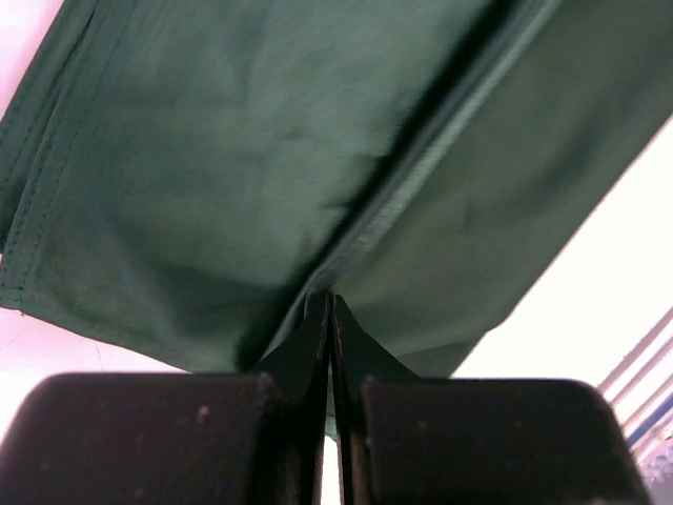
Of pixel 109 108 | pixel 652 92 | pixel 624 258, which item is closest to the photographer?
pixel 109 108

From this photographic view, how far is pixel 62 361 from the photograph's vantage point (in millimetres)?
140

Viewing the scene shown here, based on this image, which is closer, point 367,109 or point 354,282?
point 367,109

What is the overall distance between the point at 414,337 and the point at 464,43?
0.357ft

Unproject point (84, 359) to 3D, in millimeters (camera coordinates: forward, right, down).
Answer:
(142, -88, 36)

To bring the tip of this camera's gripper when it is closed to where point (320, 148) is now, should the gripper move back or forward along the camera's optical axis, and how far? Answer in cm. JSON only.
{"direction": "back", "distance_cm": 2.1}

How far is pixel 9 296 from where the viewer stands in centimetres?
12.2

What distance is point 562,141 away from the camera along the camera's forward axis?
147 millimetres

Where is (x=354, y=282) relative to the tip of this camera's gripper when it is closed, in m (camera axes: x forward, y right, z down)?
(0.003, 0.010, -0.008)

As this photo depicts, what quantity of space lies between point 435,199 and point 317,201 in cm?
4.2

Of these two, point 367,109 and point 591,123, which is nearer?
point 367,109

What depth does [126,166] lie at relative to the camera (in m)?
0.12

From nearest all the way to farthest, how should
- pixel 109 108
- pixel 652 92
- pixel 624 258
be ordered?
pixel 109 108
pixel 652 92
pixel 624 258

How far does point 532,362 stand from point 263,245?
15.5 cm

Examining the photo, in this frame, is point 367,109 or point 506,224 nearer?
point 367,109

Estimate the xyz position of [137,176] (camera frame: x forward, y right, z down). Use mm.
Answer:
(119, -58, -23)

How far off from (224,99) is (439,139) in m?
0.07

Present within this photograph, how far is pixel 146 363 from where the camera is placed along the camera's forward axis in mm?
150

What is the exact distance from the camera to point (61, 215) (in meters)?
0.12

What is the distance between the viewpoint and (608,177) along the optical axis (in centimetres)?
16.0

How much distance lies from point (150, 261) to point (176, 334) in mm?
29

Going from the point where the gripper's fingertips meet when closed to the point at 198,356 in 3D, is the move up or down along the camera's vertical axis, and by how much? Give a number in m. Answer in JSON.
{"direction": "down", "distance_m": 0.019}

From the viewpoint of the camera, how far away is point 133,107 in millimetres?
110

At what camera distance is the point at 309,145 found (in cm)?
12.7

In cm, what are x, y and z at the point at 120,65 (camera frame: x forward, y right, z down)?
(10.4, -5.5, -4.8)

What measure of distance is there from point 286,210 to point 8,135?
7.5 centimetres

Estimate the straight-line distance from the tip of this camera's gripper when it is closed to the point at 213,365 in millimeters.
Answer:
50
